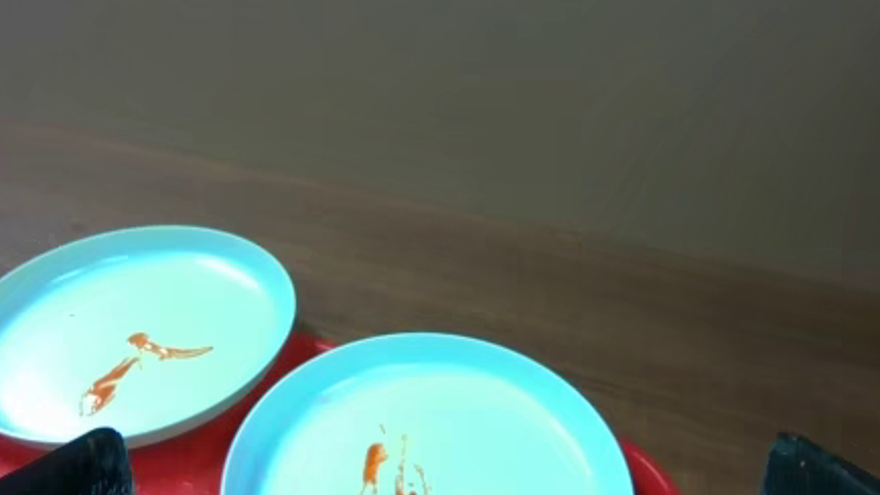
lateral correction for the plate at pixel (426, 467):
Left by 1.1 centimeters
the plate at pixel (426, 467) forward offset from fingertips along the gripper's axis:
16.9 centimeters
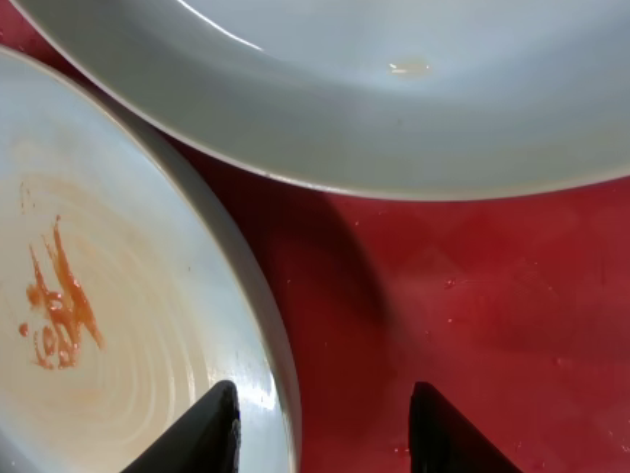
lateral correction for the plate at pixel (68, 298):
Left by 7.8 centimeters
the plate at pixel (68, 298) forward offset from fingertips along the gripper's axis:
5.0 centimeters
